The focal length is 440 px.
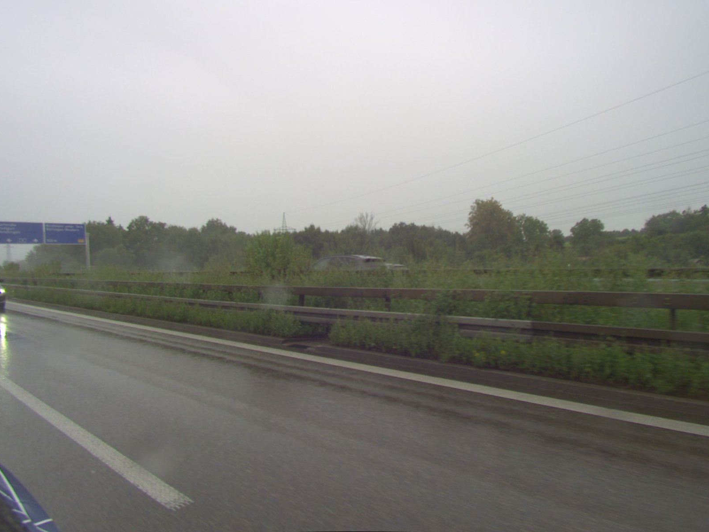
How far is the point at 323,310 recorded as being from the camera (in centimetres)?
887

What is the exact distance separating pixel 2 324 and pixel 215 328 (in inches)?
289

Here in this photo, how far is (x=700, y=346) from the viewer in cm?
487

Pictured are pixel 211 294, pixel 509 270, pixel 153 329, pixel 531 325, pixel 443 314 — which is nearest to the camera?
pixel 531 325

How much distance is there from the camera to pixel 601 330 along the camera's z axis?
5.55 m

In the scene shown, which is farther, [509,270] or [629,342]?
[509,270]

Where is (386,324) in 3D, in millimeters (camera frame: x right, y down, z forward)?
(563, 1001, 7763)

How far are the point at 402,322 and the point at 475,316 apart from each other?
3.93 feet

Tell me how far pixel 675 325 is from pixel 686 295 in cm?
75

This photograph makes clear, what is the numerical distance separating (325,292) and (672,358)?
5936 mm

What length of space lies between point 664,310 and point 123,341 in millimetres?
16058

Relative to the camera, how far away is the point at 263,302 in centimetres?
1090

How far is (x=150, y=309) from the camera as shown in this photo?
13.4 metres

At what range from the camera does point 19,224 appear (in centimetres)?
7732

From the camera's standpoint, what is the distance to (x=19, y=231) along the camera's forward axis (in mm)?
77271

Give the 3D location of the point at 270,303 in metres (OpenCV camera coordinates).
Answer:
(-1.96, 0.85, 10.40)

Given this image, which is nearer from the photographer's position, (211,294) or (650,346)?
(650,346)

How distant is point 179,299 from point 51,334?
318cm

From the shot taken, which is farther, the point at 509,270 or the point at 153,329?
the point at 153,329

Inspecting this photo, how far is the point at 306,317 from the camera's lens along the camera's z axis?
9.36m

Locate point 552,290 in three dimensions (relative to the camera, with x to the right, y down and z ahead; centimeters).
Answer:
(292, 35, 649)

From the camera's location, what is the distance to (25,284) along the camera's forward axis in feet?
86.4

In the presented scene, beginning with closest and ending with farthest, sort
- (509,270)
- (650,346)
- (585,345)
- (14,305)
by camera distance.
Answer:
1. (650,346)
2. (585,345)
3. (509,270)
4. (14,305)
